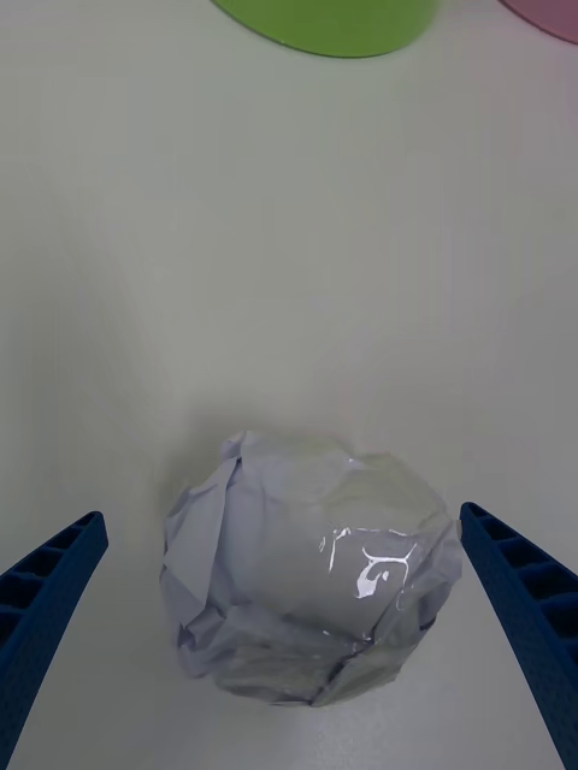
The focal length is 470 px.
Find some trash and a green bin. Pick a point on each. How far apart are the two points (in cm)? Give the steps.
Trash: pixel (282, 568), depth ≈ 10.8 cm
Green bin: pixel (328, 28), depth ≈ 22.6 cm
Offset in the image plane ≈ 21.6 cm
Depth offset = 22.6 - 10.8 = 11.8 cm
Total distance = √(offset in the image plane² + depth offset²) = √(21.6² + 11.8²) = 24.6 cm
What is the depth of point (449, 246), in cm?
21.6
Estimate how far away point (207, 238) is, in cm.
19.4
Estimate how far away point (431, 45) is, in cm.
25.9
